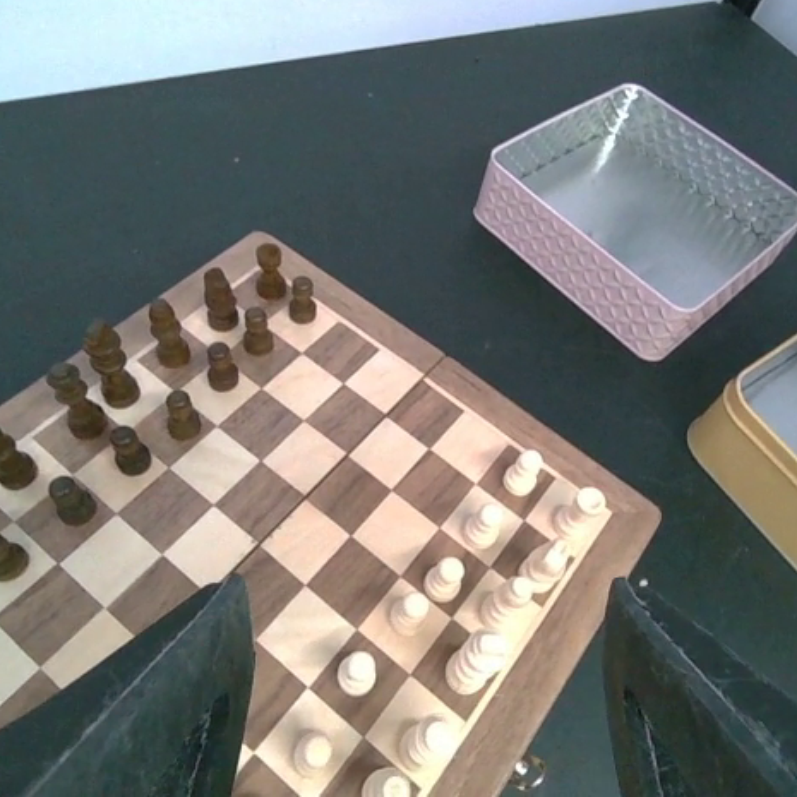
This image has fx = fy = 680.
Q1. How far should the end effector advance along its axis to be level with the checkered board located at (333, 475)? Reply in plain English.
A1. 206 millimetres or so.

Q2. Left or right: which way must the jaws travel to line up with the pawn located at (132, 455)? Reply in plain English.
A2. Going by the photo, left.

Q3. Ignoring left-right and up-down, how far ahead of the fingers along the approach axis is the pawn located at (132, 455)? Reply in plain English.
A3. 188 millimetres ahead.

